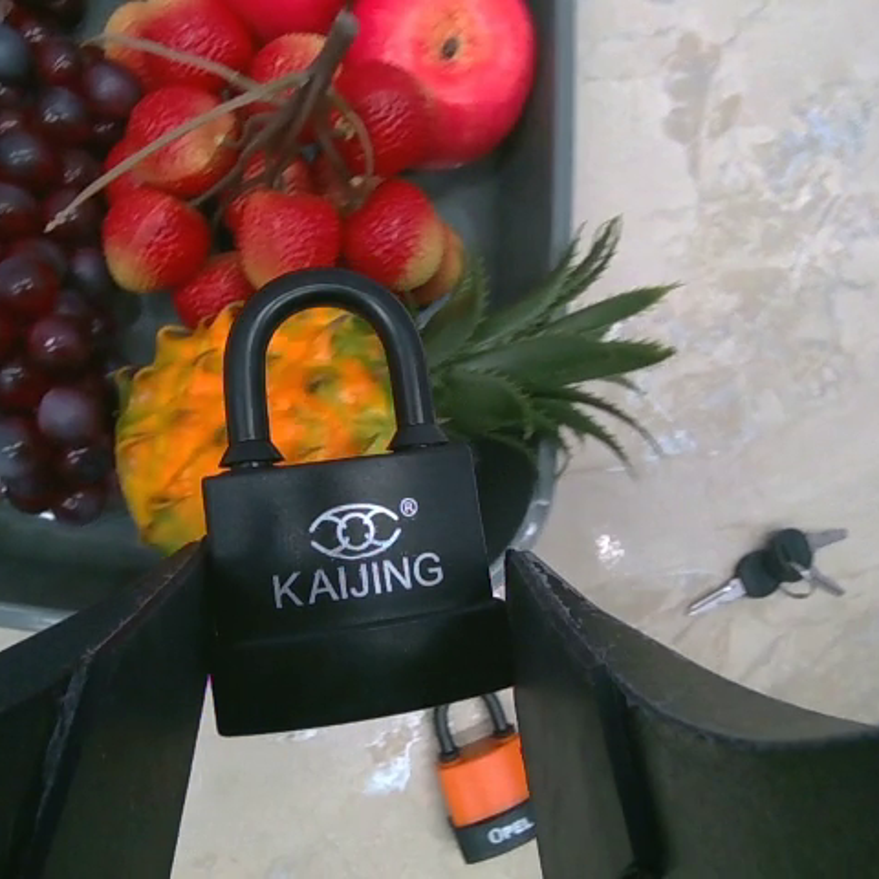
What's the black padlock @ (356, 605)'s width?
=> Around 0.051 m.
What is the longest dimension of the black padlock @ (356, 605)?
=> Around 0.085 m.
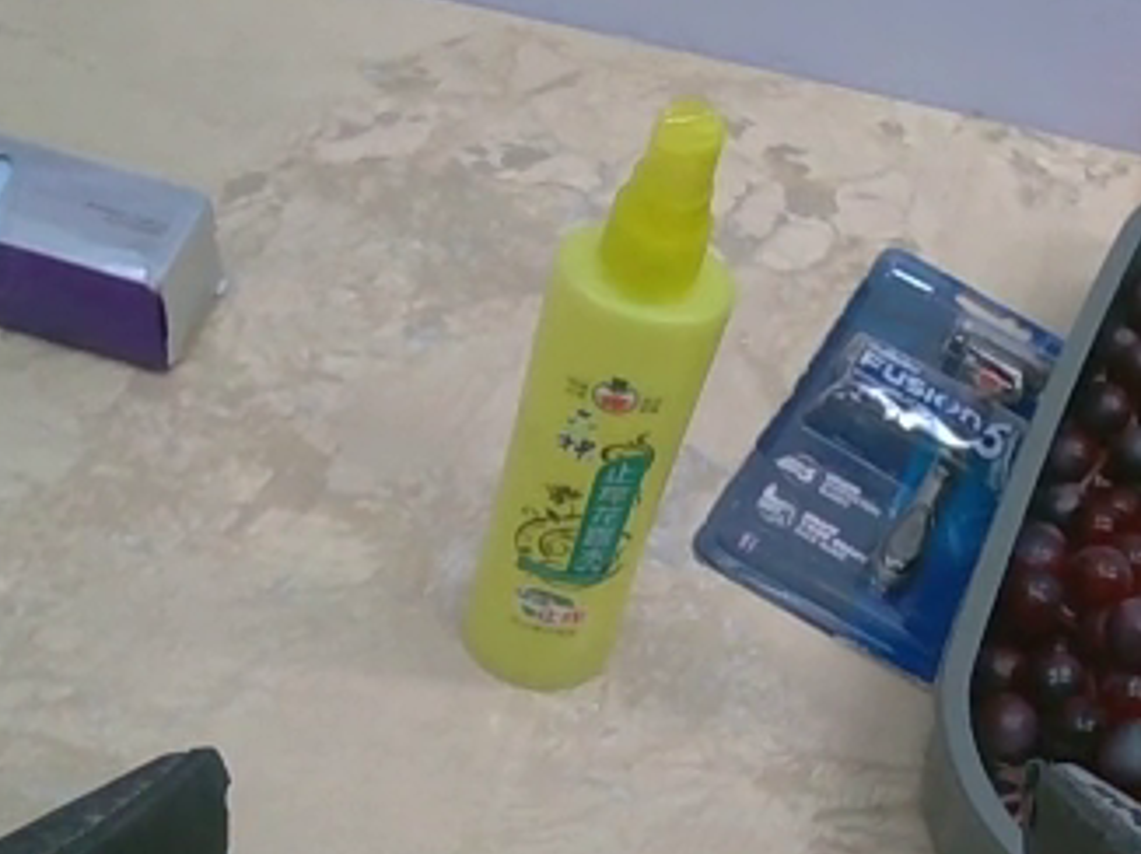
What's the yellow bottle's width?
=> Around 0.041 m.
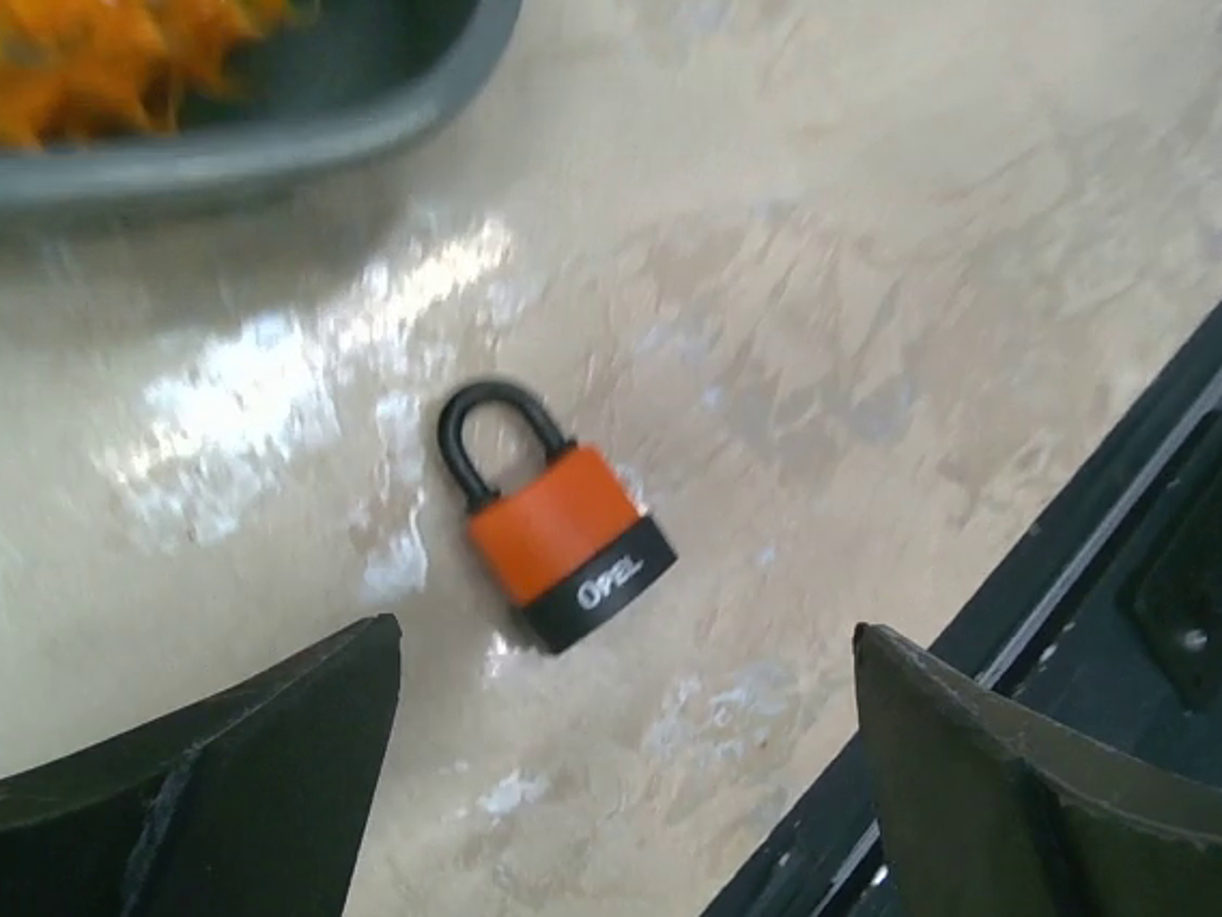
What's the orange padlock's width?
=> Around 0.041 m.
